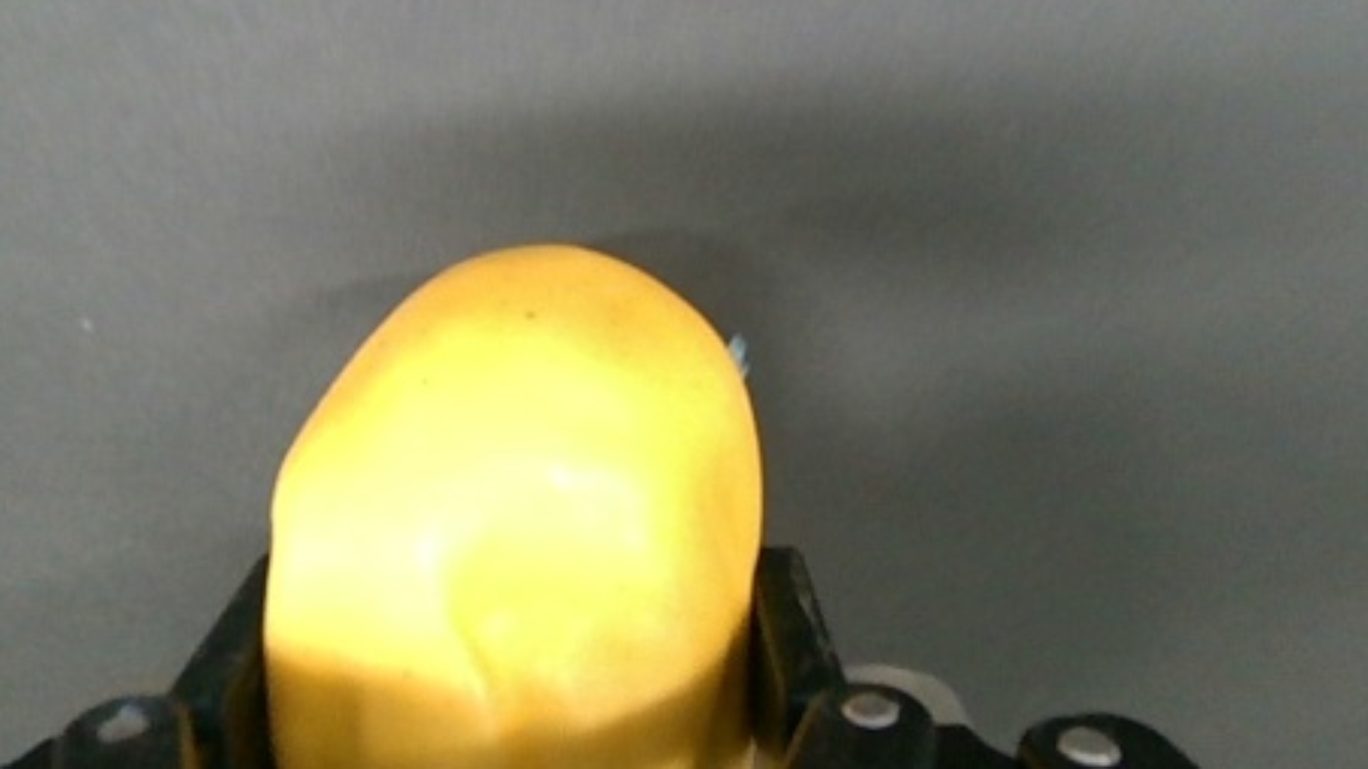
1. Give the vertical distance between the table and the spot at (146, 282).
0.0 cm.
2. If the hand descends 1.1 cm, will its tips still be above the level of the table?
Yep.
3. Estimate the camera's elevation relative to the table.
17.5 cm.
